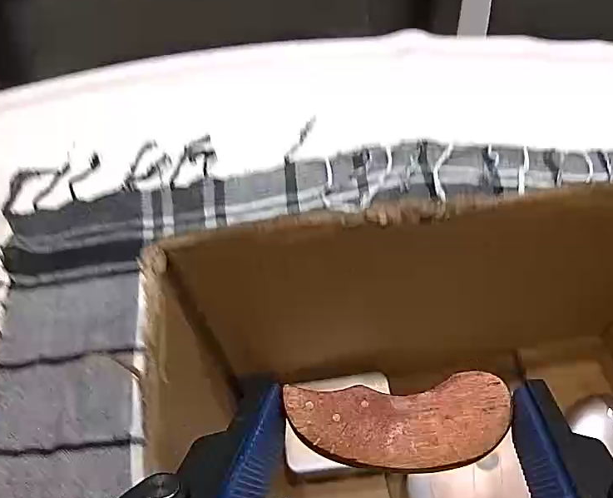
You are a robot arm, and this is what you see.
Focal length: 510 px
Q1. Give the pixel coordinates of an open cardboard box. Answer "None" if you can't see it.
A1. (404, 262)

Q2. For this image, determine the depth of point (84, 12).
A2. Along the camera's viewing axis, point (84, 12) is 47.5 centimetres out.

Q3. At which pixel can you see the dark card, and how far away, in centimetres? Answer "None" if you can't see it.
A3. None

